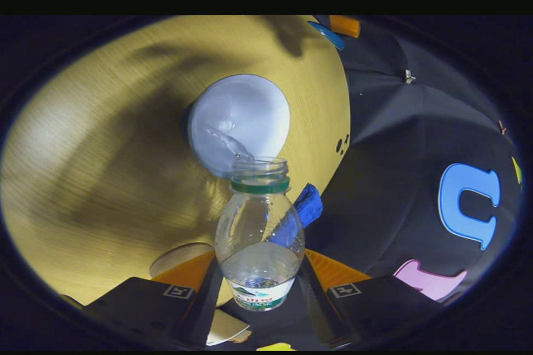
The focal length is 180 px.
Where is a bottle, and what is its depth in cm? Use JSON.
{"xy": [259, 237], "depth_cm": 10.4}
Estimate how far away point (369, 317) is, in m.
0.047
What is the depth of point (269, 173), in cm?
9.6
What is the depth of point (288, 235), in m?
0.108
